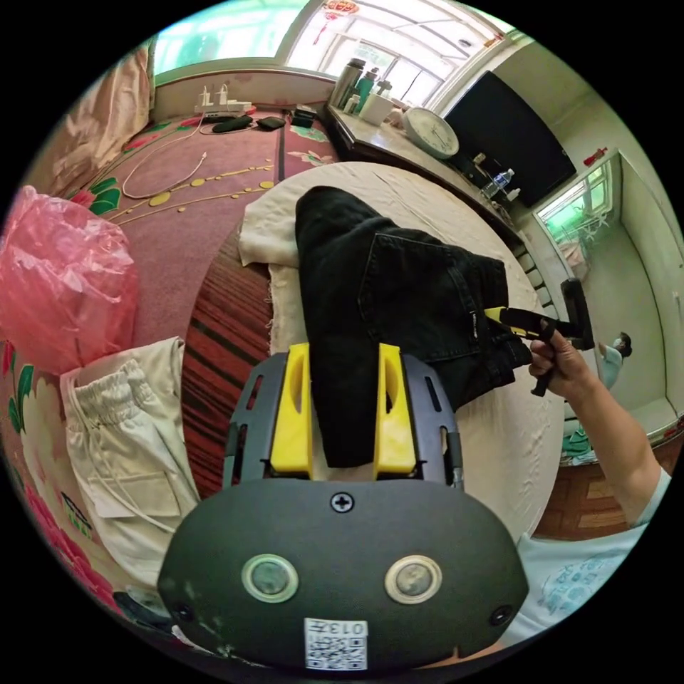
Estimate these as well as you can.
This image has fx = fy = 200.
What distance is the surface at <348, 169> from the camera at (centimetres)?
~40.4 centimetres
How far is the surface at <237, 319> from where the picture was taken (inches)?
~8.2 inches
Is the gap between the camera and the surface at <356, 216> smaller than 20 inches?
yes
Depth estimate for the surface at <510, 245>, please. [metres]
~1.216 metres
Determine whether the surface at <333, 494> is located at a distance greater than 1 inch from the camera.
yes
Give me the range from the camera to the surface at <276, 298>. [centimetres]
~23.2 centimetres
